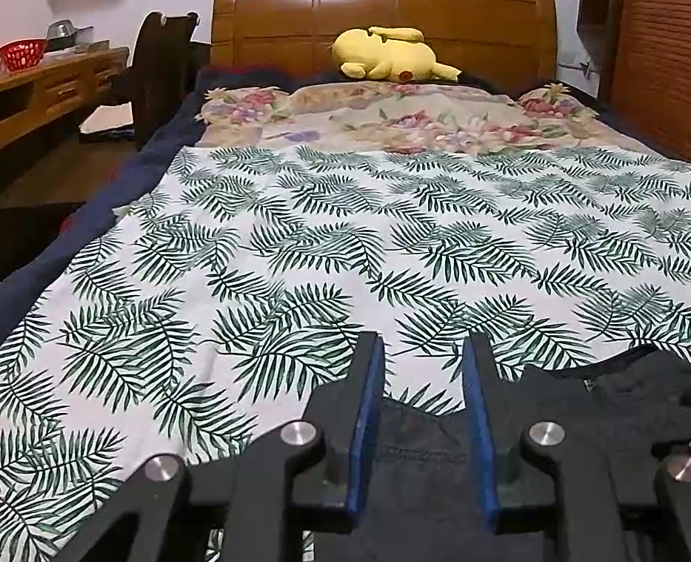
The floral quilt at x=401, y=115 lies at roughly 1.3 m from the camera.
Measured from the camera, the carved brown wooden headboard at x=383, y=7 is 1.5 m away.
Weighing the point at x=229, y=221 against the yellow plush toy at x=390, y=53 for camera distance, the nearer is the point at x=229, y=221.
